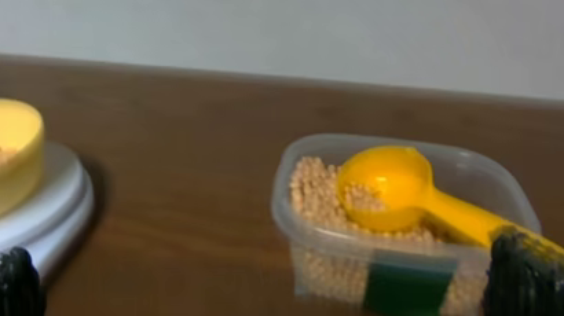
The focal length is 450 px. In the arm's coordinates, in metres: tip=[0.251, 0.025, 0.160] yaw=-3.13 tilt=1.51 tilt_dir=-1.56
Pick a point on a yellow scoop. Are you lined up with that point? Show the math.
Yellow scoop: at (388, 169)
Going straight down, the gripper lands: below the image
Gap right in the image: about 0.096 m
Gap up in the image: about 0.208 m
Image right, in the arm's axes = (cos(yaw), sin(yaw)) = (cos(-3.13), sin(-3.13)) = (-1.000, -0.012)
Image up, in the arm's axes = (-sin(yaw), cos(yaw)) = (0.012, -1.000)
Move = gap right * image right + gap up * image up = 0.096 * (-1.000, -0.012) + 0.208 * (0.012, -1.000) = (-0.094, -0.209) m
New position = tip + move = (0.251, 0.025) + (-0.094, -0.209) = (0.157, -0.184) m
Distance to move = sqrt((-0.094)^2 + (-0.209)^2) = 0.229 m
Lined up (within 0.02 m)? 0.229 >= 0.02, so no
